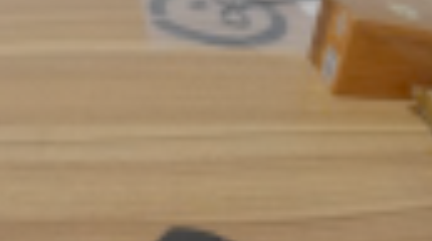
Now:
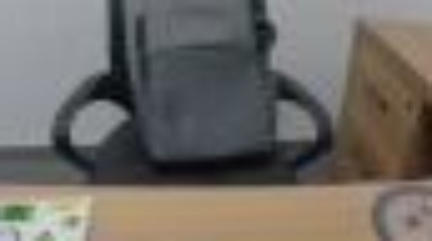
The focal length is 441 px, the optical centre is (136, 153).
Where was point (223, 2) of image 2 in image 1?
out of view
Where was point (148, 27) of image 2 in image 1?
out of view
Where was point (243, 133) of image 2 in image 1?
out of view
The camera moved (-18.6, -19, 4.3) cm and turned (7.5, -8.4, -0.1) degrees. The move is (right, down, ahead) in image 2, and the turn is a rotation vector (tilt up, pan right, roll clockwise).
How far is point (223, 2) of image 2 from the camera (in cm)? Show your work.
Same point in image 1: out of view, so can't triangulate
Depth by eye ≈ 100.9 cm
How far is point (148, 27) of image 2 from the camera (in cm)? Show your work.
Same point in image 1: out of view, so can't triangulate
Depth by eye ≈ 103.3 cm
